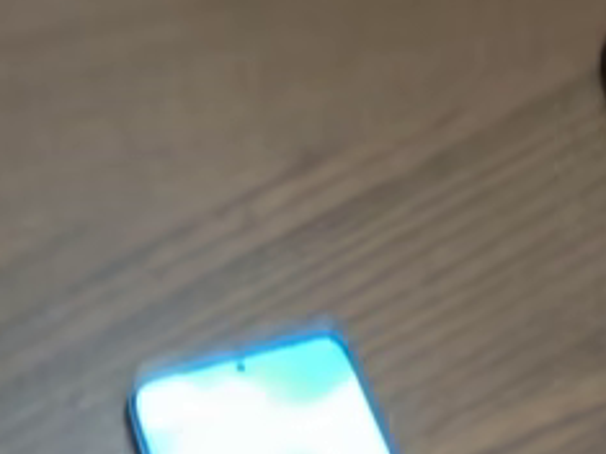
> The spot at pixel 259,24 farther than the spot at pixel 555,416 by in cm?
Approximately 6.3 cm
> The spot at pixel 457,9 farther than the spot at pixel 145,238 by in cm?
Approximately 10.7 cm
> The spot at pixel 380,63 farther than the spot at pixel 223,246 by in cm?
Approximately 6.8 cm
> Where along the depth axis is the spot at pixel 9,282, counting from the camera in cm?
Approximately 27.2 cm
